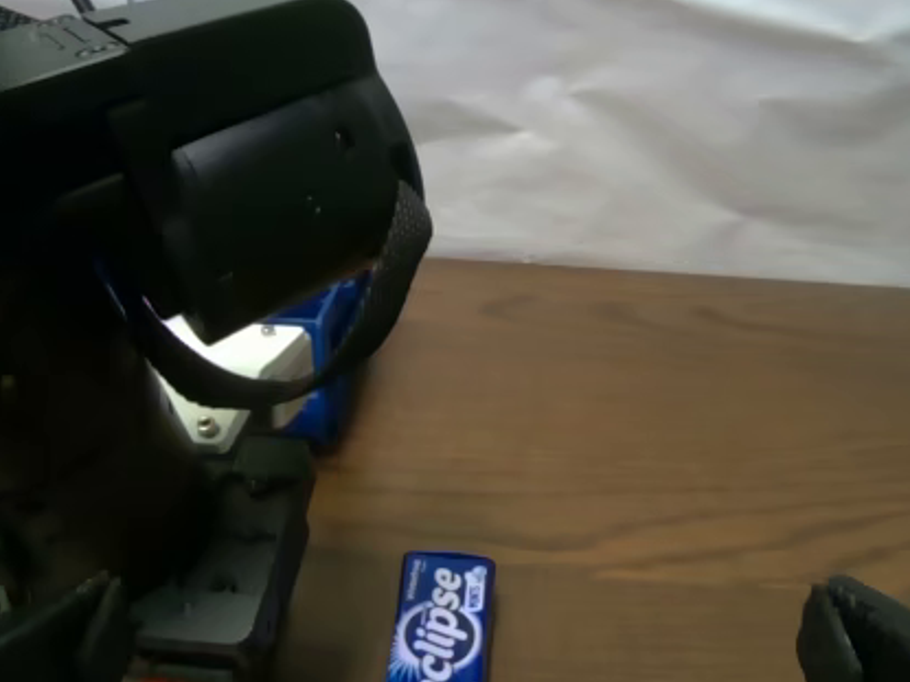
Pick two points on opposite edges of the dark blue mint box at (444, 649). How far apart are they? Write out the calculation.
Actual size ~ 3.4 cm
Edge pixels: (394, 646), (488, 652)
Apparent size = sqrt((488 - 394)**2 + (652 - 646)**2) = 94 px
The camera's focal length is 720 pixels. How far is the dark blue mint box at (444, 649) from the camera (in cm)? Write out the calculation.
Distance = focal length * actual size / apparent size = 720 * 3.4 / 94 = 26.0 cm
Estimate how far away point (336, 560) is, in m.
0.325
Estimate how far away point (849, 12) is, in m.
0.505
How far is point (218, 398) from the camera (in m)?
0.165
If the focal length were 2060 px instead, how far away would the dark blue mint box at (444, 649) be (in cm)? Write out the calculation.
Distance = focal length * actual size / apparent size = 2060 * 3.4 / 94 = 74.5 cm
